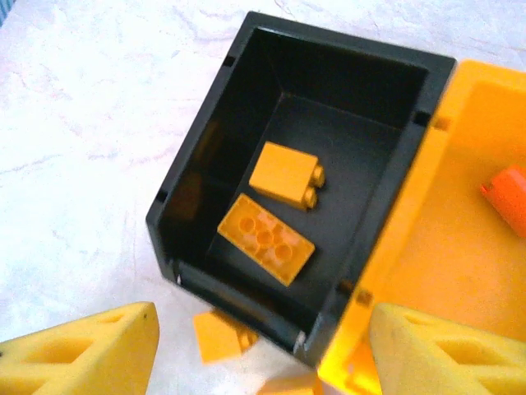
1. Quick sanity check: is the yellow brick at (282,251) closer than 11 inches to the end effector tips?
yes
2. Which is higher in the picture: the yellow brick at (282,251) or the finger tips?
the yellow brick at (282,251)
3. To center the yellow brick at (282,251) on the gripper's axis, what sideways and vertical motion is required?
right by 0.5 inches and down by 2.2 inches
